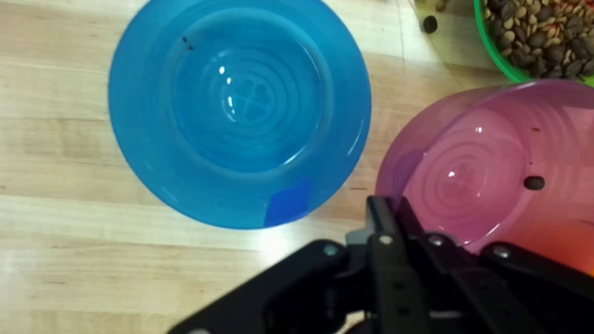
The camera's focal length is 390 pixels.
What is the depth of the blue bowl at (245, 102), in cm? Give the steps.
Real span ≈ 14.3 cm
Edge pixels: (108, 110), (370, 110)
Span in the image = 370 - 108 = 262 px
Distance from the camera = focal length × real span / span in the image = 390 × 14.3 / 262 = 21.3 cm
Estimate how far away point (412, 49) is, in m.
0.223
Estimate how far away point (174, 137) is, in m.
0.218
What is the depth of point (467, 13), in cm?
22.0
